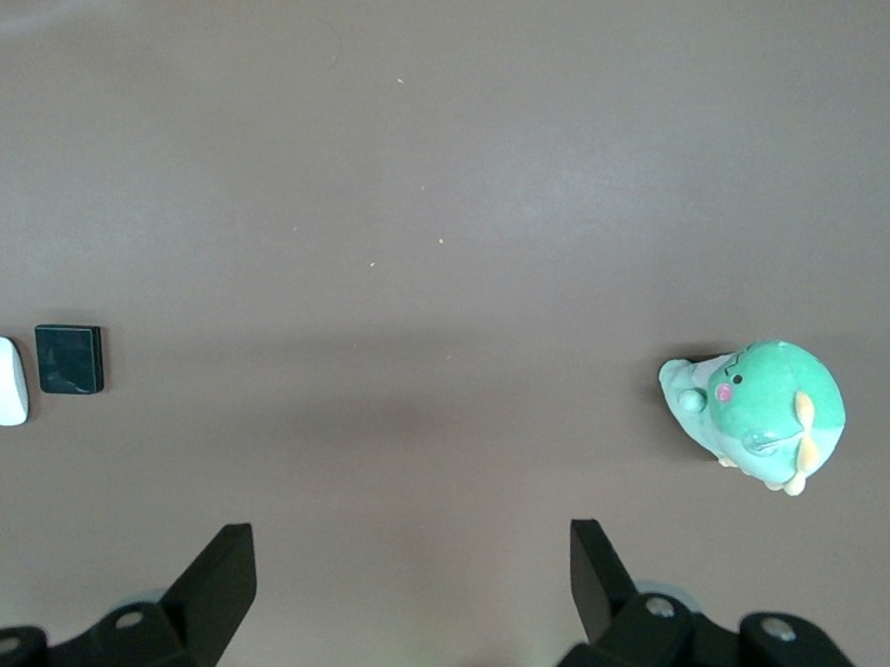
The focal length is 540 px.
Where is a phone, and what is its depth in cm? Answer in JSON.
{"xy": [71, 357], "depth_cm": 63.9}
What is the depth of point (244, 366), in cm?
64.8
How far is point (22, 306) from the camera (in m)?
0.657
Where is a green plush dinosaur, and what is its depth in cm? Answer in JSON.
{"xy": [758, 413], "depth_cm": 44.6}
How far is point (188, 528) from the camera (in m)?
0.690
